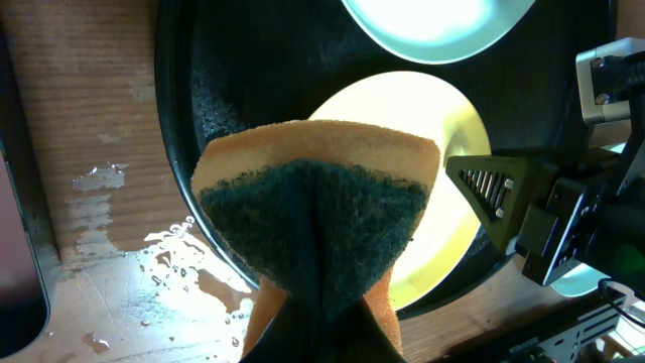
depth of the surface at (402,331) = 31.7 centimeters.
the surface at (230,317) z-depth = 24.0 centimeters.
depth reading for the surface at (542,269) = 17.9 centimeters.
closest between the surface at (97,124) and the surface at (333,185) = The surface at (333,185).
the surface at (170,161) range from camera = 17.5 centimeters.
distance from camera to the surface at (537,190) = 18.1 centimeters.
